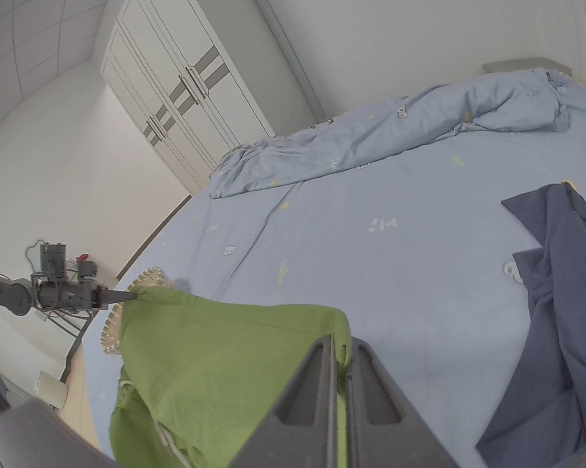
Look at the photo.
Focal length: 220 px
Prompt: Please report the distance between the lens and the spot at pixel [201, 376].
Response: 20.1 centimeters.

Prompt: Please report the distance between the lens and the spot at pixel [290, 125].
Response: 135.8 centimeters.

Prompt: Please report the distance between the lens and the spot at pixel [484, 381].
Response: 13.7 centimeters.

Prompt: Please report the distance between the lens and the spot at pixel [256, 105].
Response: 116.9 centimeters.

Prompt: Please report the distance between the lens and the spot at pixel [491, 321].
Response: 16.7 centimeters.

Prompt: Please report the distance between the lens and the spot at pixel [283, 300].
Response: 36.0 centimeters.

